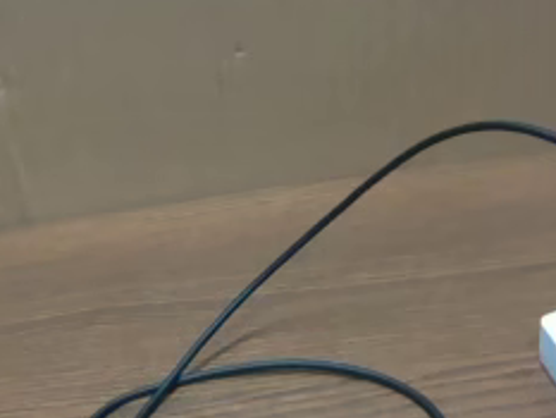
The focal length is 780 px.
What is the distance between the camera and the point at (x=351, y=106)? Roughly is fine.
Approximately 62 cm.
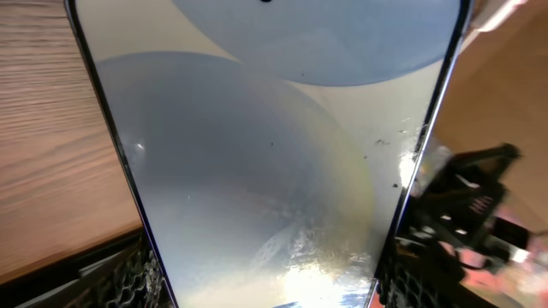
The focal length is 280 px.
What is the distance between the camera and the point at (x=145, y=75)? Roughly is fine.
Approximately 6 cm.
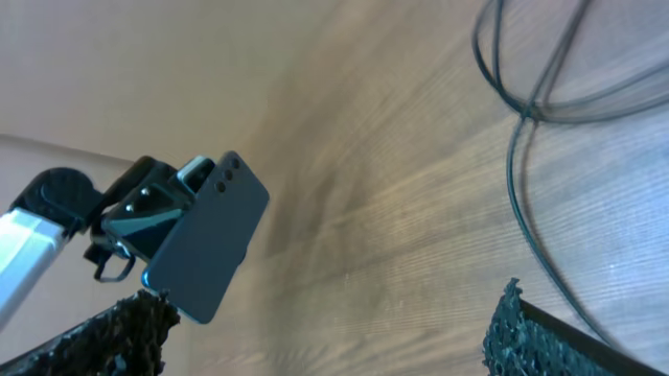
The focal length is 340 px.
What is the distance between the camera and the point at (x=570, y=280)? Roughly is fine.
Approximately 25 cm.
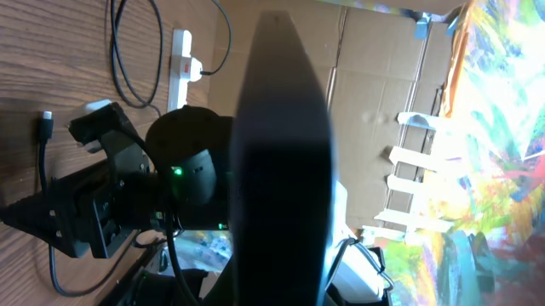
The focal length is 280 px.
What is the distance between the camera and the point at (x=484, y=94)? Roughly is fine.
Approximately 101 cm.
